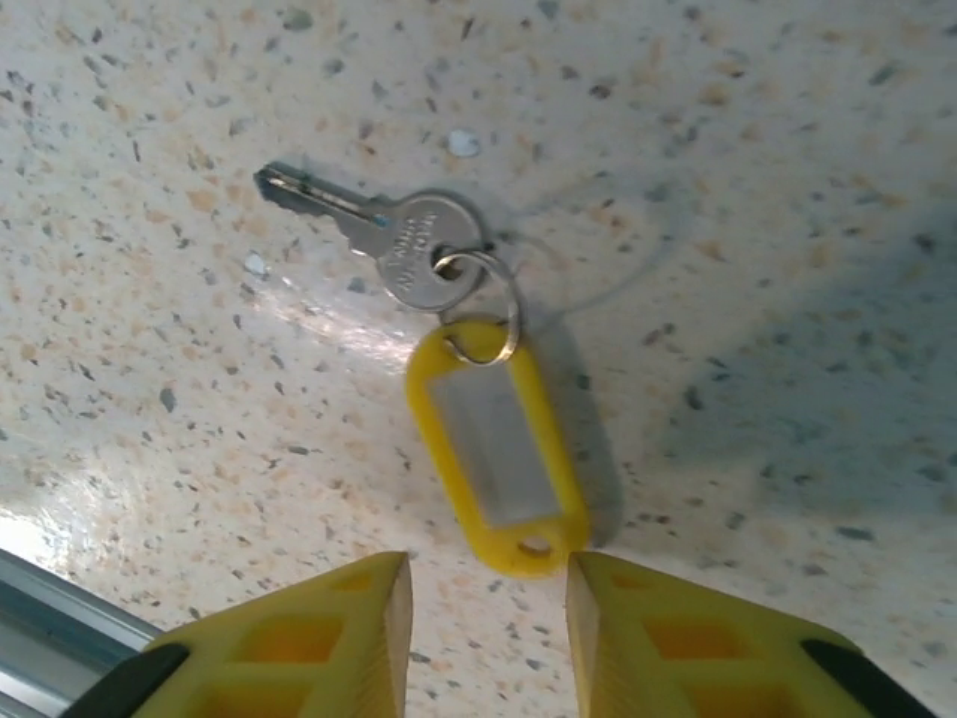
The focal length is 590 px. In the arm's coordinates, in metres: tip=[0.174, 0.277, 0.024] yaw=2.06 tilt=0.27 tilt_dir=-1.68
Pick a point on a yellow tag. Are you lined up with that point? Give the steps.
Yellow tag: pixel (486, 422)
Going straight down, the gripper lands at: (506, 534)
Error right in the picture ~ -0.003 m
Error up in the picture ~ 0.022 m
Picture right, in the arm's axes = (cos(yaw), sin(yaw)) = (cos(2.06), sin(2.06)) = (-0.470, 0.883)
Picture up, in the arm's axes = (-sin(yaw), cos(yaw)) = (-0.883, -0.470)
Move = error right * picture right + error up * picture up = -0.003 * (-0.470, 0.883) + 0.022 * (-0.883, -0.470) = (-0.018, -0.013) m
Target = tip + move = (0.174, 0.277) + (-0.018, -0.013) = (0.156, 0.264) m
Length of the move = sqrt((-0.018)**2 + (-0.013)**2) = 0.022 m
Lined up (within 0.02 m)? 0.022 >= 0.02, so no
